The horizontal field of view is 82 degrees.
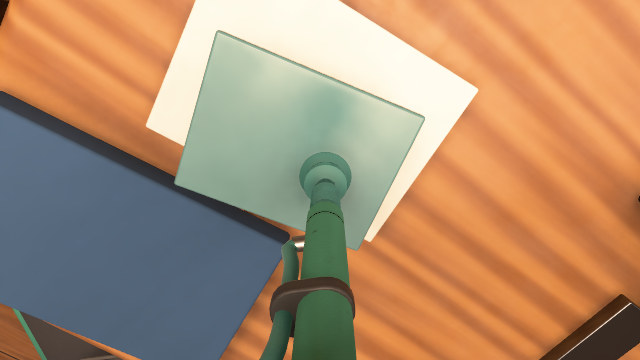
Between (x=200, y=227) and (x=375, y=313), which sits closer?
(x=200, y=227)

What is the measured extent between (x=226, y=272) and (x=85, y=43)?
0.715ft

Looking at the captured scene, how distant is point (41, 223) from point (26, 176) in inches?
1.68

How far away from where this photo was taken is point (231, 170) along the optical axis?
23.2cm

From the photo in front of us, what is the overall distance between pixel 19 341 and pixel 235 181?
5.336ft

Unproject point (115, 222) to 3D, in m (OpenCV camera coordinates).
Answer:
(-0.174, 0.036, 0.313)

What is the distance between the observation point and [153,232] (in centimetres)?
31.6

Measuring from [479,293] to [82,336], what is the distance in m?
0.419

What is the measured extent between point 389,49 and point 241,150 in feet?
0.457

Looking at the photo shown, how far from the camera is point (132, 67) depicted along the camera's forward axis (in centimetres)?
29.4

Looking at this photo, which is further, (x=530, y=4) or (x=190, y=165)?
(x=530, y=4)

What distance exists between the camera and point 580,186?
32.6cm

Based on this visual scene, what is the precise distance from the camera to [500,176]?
0.324 metres

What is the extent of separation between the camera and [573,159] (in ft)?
1.041

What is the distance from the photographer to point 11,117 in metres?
0.281

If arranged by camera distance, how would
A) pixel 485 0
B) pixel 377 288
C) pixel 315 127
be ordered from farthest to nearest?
pixel 377 288, pixel 485 0, pixel 315 127

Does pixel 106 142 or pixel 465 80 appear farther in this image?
pixel 106 142

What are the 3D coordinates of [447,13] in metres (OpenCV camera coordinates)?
(0.096, -0.125, 0.277)

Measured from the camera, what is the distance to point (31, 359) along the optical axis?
1.371m

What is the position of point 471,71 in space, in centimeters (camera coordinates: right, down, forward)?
(12.0, -8.6, 29.2)

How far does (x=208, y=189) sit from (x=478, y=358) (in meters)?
0.347

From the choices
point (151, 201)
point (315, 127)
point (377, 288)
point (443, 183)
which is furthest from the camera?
point (377, 288)

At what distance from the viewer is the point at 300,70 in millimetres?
209
